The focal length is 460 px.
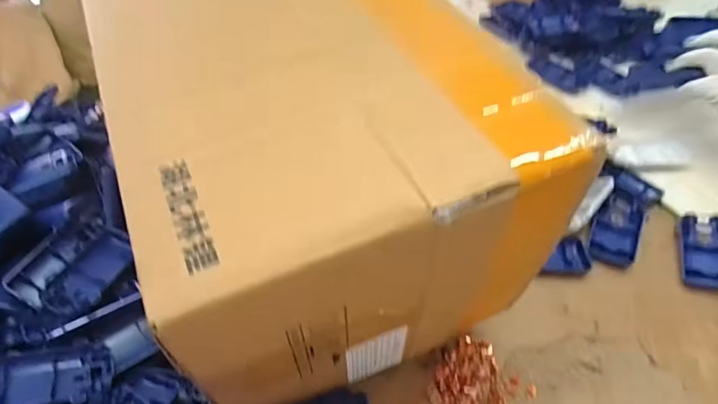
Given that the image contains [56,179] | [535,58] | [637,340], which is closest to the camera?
[56,179]

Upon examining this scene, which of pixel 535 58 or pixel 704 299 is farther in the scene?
pixel 535 58

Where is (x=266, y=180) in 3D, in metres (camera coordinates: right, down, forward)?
(-0.056, -0.012, 0.268)

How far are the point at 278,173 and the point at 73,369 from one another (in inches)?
9.39

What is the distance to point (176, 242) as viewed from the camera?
9.33 inches

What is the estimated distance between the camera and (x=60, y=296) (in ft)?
1.177

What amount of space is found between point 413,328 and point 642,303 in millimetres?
280

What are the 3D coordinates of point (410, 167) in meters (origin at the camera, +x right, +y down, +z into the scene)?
(0.027, -0.019, 0.271)

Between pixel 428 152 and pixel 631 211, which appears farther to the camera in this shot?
pixel 631 211

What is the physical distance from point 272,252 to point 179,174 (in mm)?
80

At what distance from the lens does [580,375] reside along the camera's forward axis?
0.452 m

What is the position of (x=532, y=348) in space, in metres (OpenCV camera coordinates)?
(0.160, 0.140, 0.465)

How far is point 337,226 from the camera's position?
0.832ft

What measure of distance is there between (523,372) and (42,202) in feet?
1.582

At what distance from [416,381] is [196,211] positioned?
279mm

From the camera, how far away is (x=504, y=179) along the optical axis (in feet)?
0.878

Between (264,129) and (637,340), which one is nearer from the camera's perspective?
(264,129)

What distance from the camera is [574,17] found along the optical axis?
2.634 feet

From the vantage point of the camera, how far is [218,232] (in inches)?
9.54

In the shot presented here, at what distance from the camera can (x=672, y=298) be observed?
515 millimetres

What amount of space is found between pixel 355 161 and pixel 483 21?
678 millimetres

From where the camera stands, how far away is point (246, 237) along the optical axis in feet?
0.798

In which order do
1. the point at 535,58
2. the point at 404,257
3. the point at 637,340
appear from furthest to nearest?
the point at 535,58
the point at 637,340
the point at 404,257
